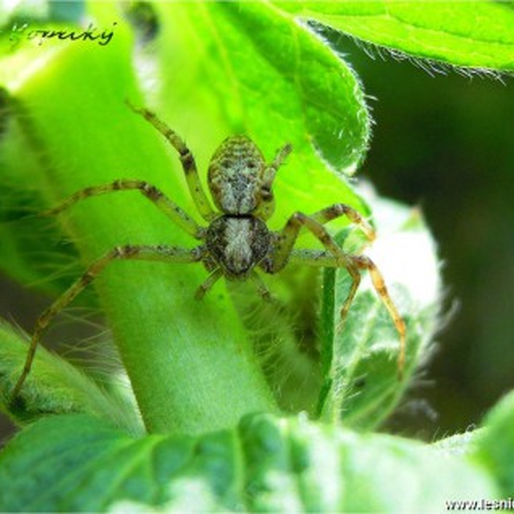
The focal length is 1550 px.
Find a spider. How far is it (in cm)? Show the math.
Pixel: (225, 228)
Endpoints: (41, 212), (374, 235)
Span in pixels = √((374 - 41)² + (235 - 212)²) = 334 px
True span ≈ 1.3 cm
Distance from the camera = focal length × true span / span in pixels = 1550 × 1.3 / 334 = 6.0 cm
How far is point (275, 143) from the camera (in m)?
0.058
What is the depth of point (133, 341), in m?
0.052
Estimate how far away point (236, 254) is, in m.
0.059
